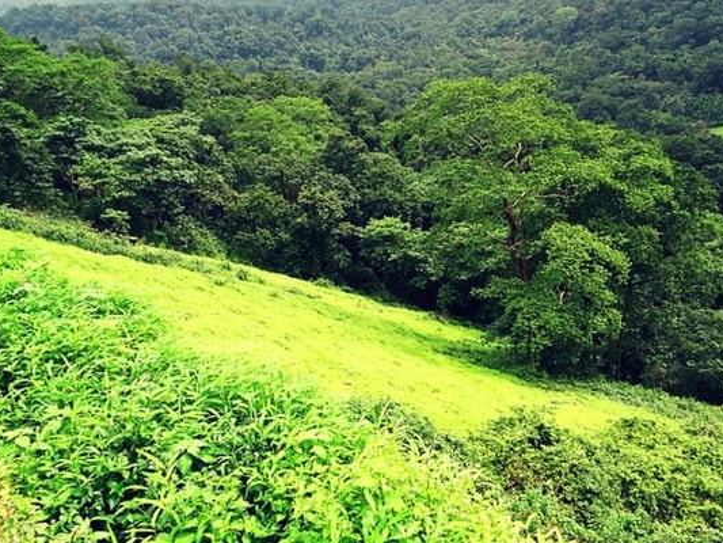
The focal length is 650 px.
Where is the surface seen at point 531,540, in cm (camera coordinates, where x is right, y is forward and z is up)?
(93, 356, -148)

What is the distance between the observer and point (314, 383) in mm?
4533

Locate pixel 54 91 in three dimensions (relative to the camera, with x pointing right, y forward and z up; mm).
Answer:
(-15021, 32370, 8813)

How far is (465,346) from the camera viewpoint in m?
22.3

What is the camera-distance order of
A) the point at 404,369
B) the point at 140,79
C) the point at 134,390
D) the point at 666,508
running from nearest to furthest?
the point at 134,390 → the point at 666,508 → the point at 404,369 → the point at 140,79

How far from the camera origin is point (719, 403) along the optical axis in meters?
22.5

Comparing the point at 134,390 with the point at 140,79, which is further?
the point at 140,79

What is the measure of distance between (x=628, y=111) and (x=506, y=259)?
49.8m

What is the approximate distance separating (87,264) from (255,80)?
40755 millimetres

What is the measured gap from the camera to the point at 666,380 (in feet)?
77.4

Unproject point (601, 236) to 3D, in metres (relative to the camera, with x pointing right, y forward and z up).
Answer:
(7.63, 20.56, 1.10)

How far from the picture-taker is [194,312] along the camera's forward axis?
48.0 feet

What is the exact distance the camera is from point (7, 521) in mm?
3529

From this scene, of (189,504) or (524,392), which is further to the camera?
(524,392)

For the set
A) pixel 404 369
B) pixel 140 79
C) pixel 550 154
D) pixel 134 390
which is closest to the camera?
pixel 134 390

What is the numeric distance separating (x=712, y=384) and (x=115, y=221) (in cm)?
2345

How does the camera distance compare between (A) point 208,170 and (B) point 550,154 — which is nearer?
(B) point 550,154

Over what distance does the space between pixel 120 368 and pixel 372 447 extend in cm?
207

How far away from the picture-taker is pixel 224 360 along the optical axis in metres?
4.96

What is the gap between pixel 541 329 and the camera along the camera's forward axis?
65.0 feet

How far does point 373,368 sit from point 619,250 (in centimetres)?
1032

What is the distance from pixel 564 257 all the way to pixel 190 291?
10761 mm

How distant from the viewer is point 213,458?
146 inches
